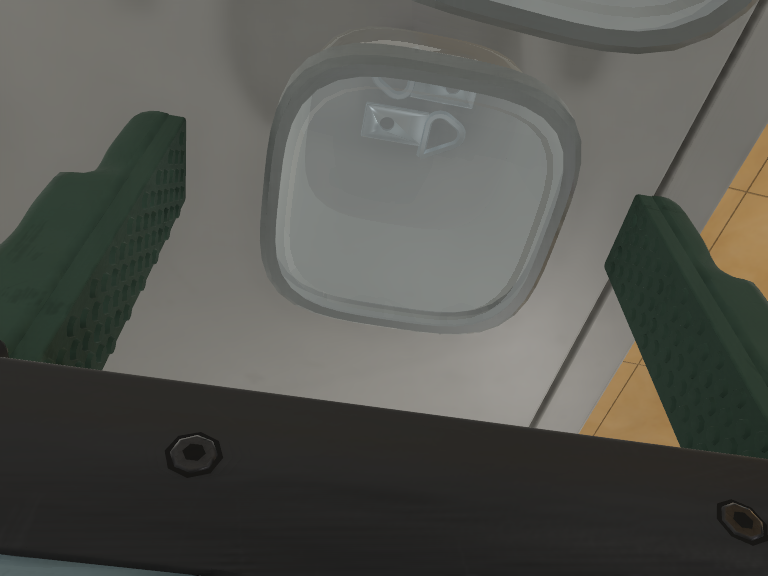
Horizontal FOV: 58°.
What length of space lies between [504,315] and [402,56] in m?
0.065

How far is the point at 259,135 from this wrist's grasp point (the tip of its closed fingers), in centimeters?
5.1

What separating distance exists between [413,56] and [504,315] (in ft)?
0.210

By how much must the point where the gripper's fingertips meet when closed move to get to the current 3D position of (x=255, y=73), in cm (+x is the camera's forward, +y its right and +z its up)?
(1.9, -3.7, 3.3)

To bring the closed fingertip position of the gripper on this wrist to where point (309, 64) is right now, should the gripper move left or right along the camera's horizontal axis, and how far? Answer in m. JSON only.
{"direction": "left", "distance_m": 0.020}

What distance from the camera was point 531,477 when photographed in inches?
2.52

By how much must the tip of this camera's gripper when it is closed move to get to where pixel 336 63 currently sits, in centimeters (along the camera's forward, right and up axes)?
(-2.3, -1.4, 2.2)

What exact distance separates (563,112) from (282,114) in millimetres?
55

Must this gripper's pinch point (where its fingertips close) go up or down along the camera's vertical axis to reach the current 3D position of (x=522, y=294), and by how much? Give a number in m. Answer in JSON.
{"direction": "down", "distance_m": 0.022}

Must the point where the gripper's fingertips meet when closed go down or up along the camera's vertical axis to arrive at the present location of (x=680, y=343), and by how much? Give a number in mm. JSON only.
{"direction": "down", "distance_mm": 30}

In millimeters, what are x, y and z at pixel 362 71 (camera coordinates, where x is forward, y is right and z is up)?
(129, -4, 40)

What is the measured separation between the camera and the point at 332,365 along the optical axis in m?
0.228

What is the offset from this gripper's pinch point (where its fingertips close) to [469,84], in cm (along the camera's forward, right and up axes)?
(-2.1, 1.1, 1.8)

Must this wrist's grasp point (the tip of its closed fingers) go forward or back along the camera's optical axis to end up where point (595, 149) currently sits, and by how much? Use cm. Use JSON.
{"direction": "forward", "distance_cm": 3.0}

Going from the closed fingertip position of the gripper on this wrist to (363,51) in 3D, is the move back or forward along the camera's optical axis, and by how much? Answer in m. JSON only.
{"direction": "back", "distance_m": 0.021}

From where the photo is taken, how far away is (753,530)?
6.3 centimetres

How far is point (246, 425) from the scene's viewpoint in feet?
0.207

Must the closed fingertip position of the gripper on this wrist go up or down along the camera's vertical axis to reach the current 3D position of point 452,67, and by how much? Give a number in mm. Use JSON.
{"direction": "up", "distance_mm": 21}

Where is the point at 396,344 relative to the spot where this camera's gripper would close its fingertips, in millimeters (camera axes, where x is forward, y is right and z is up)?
(71, -1, -38)

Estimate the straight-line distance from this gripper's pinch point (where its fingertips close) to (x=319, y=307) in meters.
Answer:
0.034
